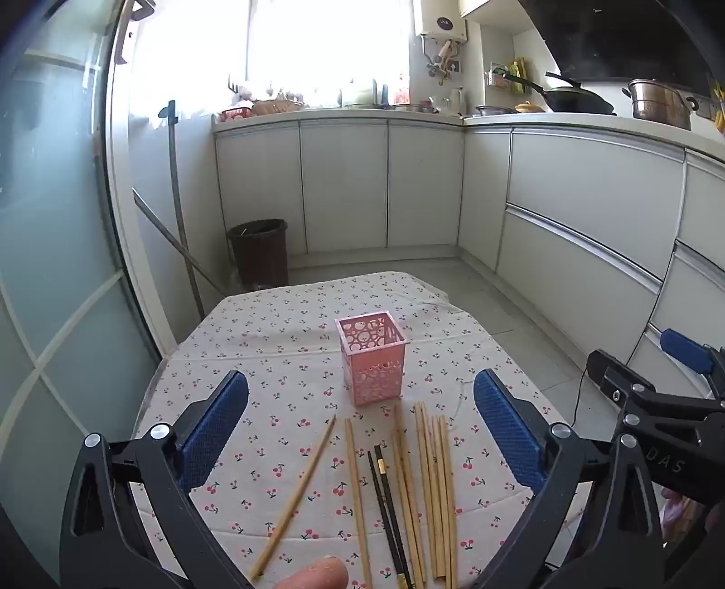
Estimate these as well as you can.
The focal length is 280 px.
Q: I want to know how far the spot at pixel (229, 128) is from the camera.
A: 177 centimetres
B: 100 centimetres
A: B
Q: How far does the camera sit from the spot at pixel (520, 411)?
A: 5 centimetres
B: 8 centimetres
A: B
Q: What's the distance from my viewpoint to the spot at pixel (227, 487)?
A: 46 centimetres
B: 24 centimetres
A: B
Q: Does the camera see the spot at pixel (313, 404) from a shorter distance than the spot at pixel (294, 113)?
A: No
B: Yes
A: B
